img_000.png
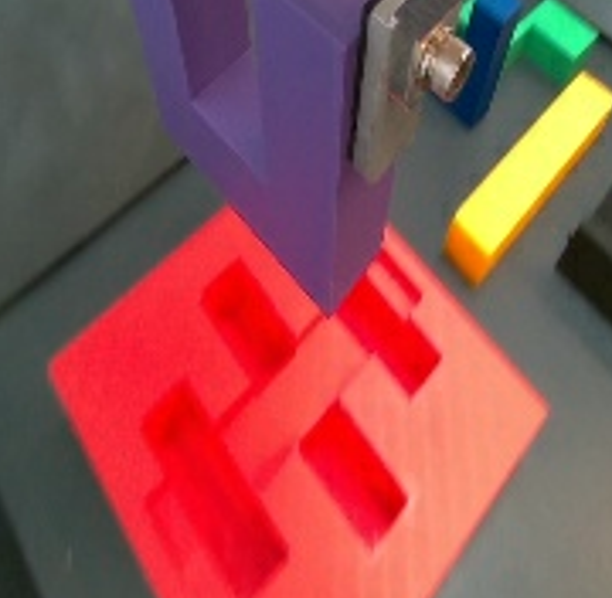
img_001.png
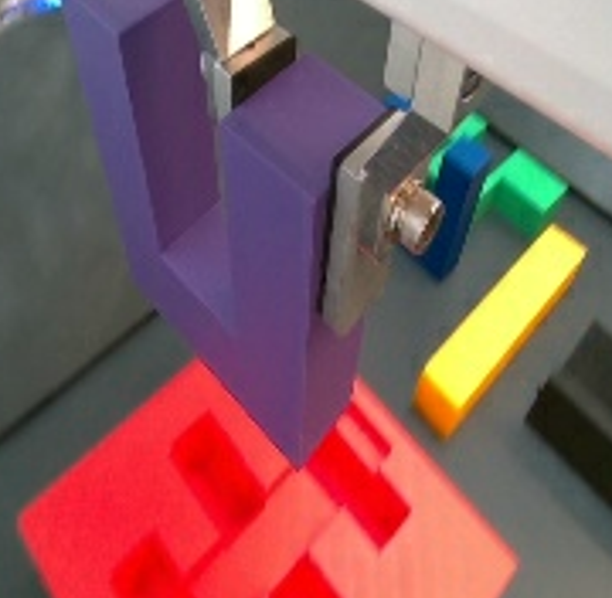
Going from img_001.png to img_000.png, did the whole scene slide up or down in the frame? up
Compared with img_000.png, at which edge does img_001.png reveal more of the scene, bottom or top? top
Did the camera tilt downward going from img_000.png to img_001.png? no
